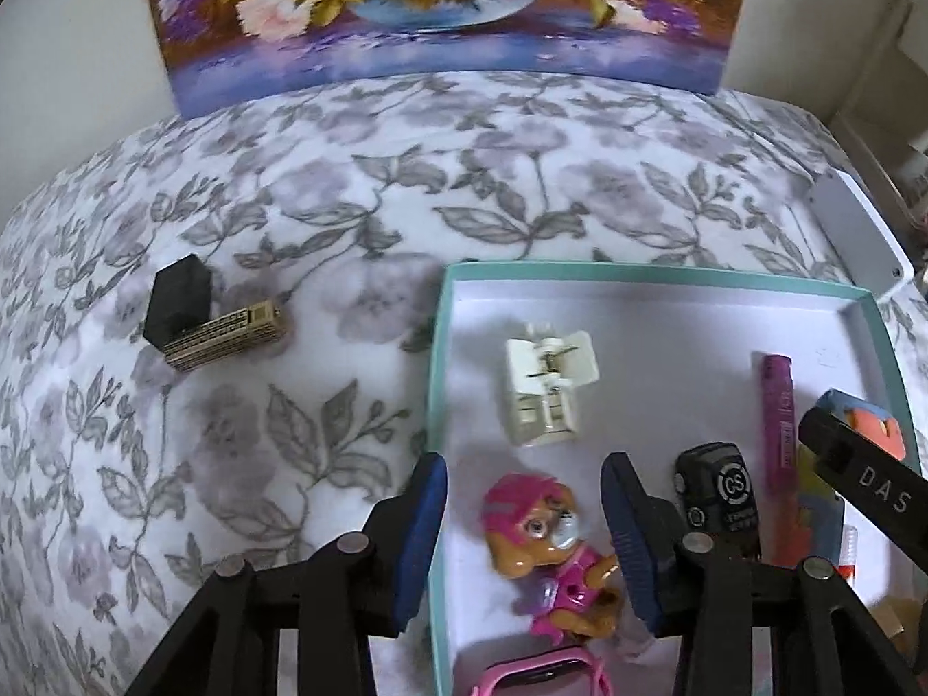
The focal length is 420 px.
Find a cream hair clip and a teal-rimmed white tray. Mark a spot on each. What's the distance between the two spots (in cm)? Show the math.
Cream hair clip: pixel (548, 390), depth ≈ 16.0 cm
Teal-rimmed white tray: pixel (447, 324), depth ≈ 19.5 cm
Difference in the image plane ≈ 5.3 cm
Depth difference = 19.5 − 16.0 = 3.5 cm
Total distance = √(difference in the image plane² + depth difference²) = √(5.3² + 3.5²) = 6.4 cm
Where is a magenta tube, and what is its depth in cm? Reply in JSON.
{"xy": [778, 413], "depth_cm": 19.4}
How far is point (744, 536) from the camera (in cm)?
15.1
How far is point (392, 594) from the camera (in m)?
0.064
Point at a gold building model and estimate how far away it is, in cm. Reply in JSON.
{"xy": [209, 330], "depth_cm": 18.5}
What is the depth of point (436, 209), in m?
0.246
